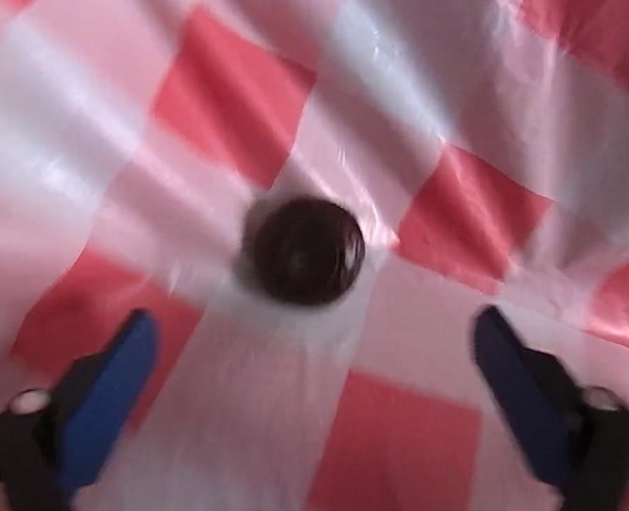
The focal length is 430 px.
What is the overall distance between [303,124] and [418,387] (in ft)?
0.354

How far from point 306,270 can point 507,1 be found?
0.115 meters

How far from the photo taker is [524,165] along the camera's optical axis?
0.150 metres

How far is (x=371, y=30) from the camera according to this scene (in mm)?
133

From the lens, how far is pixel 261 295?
0.535 feet

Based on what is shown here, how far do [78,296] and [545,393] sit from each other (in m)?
0.137

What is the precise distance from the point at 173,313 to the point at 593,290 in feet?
0.629

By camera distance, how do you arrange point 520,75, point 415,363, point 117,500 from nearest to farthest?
point 117,500 < point 520,75 < point 415,363

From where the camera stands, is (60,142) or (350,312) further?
(350,312)

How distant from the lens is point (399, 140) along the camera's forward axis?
15.6cm

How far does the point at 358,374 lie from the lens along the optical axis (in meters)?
0.153

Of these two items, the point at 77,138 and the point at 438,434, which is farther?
the point at 438,434

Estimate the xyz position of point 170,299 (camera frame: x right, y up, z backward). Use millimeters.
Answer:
(-52, -17, -151)

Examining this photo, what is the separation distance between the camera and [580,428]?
0.065 m

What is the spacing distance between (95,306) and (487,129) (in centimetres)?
15.5

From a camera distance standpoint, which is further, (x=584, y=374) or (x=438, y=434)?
(x=584, y=374)

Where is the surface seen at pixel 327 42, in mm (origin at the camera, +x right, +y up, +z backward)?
(4, 75, -138)

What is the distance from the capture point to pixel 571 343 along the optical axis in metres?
0.181

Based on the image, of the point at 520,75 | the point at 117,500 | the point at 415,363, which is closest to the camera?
the point at 117,500

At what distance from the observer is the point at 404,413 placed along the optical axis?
146mm

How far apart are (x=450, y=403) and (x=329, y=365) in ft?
0.161

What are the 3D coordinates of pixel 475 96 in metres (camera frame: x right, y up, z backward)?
(0.058, 0.056, -0.139)

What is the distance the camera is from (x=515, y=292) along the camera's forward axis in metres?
0.187
